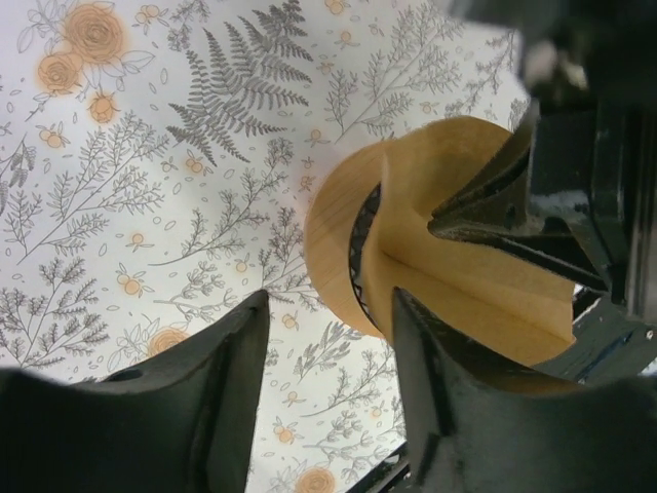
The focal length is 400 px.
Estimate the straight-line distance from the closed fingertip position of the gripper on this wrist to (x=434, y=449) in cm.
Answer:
7.2

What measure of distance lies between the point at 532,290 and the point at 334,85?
25.1cm

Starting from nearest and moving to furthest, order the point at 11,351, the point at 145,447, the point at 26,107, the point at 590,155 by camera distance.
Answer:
1. the point at 145,447
2. the point at 590,155
3. the point at 26,107
4. the point at 11,351

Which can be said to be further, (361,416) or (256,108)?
(361,416)

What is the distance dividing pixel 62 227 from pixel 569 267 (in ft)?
1.179

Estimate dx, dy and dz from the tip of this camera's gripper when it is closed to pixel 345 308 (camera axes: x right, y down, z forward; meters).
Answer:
(0.008, 0.016, 0.086)

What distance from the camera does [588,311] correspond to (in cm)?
44.1

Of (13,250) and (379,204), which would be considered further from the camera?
(13,250)

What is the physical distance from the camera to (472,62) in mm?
376

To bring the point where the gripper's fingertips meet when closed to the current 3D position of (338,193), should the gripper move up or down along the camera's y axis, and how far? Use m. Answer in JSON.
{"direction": "up", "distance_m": 0.050}

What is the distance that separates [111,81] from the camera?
0.319 meters

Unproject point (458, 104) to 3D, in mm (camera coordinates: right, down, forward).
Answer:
(117, -135, 379)

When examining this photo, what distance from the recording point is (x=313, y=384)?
15.39 inches

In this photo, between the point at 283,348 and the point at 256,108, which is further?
the point at 283,348

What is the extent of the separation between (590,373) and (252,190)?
0.423 m

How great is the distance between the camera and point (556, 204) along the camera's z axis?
8.0cm

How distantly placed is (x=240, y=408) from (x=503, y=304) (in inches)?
5.64

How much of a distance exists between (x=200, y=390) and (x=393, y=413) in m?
0.381

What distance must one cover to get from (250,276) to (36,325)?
181 millimetres

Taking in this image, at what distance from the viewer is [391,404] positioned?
411 millimetres

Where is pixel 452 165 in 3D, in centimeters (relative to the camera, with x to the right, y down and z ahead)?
(5.4, -3.7, 18.4)

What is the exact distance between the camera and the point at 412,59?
364 millimetres

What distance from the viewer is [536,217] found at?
8.6cm

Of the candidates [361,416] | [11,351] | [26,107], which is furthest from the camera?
[361,416]

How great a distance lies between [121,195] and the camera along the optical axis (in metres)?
0.332

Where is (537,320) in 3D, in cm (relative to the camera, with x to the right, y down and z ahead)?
(9.4, 3.4, 18.5)

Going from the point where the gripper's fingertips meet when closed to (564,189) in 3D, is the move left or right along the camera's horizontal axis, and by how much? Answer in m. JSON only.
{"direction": "right", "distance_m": 0.047}
